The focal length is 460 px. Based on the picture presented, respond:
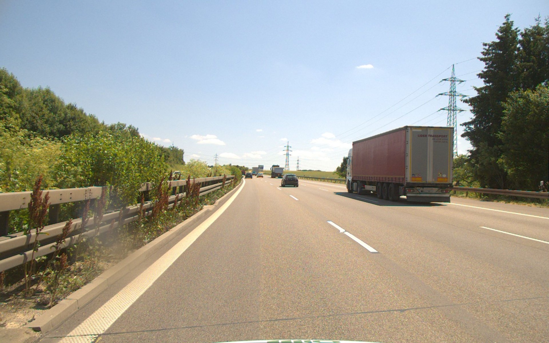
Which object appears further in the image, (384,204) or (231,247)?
(384,204)

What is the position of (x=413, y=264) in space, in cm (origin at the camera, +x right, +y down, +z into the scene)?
(235, 160, 810)

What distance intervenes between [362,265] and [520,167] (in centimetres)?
2729

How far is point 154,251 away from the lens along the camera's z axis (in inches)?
345

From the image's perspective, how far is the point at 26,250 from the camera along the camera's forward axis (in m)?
5.19

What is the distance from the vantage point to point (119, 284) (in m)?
6.38

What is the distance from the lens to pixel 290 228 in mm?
13344

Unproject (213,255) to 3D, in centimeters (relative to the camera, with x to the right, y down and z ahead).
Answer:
(-122, 155, 865)

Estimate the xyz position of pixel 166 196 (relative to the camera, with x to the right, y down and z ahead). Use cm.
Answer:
(-270, 63, 1110)

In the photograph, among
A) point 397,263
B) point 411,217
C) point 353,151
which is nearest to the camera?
point 397,263

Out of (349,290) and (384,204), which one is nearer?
(349,290)

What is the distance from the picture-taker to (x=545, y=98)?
29078mm

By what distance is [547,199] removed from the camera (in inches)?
952

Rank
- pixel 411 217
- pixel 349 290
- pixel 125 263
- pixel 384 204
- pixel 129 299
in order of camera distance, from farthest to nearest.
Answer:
pixel 384 204, pixel 411 217, pixel 125 263, pixel 349 290, pixel 129 299

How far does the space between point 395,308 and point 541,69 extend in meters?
41.3

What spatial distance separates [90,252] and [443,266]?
5.86 meters

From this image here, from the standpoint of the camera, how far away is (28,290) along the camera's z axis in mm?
5545

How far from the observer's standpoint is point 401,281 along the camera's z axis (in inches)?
269

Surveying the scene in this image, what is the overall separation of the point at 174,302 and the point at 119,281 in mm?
1340

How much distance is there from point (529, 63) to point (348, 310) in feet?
136

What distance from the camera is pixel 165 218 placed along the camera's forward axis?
1070 centimetres

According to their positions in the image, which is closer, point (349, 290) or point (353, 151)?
point (349, 290)

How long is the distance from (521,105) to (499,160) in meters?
5.37
